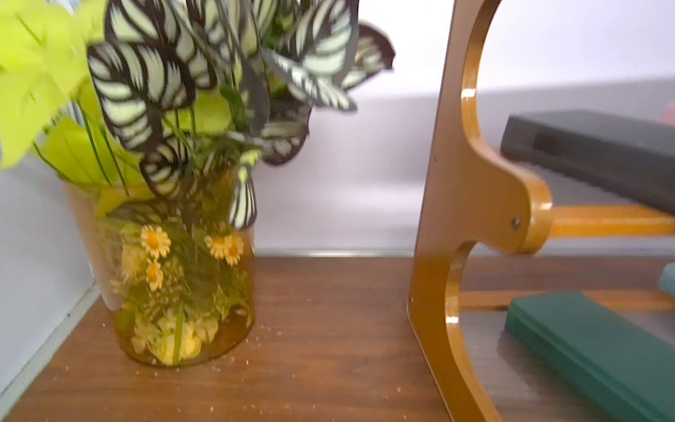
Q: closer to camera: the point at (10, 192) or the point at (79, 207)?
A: The point at (79, 207)
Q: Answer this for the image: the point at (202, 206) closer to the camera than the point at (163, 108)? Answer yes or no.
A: No
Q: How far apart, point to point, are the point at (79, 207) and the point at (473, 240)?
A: Roughly 0.286 m
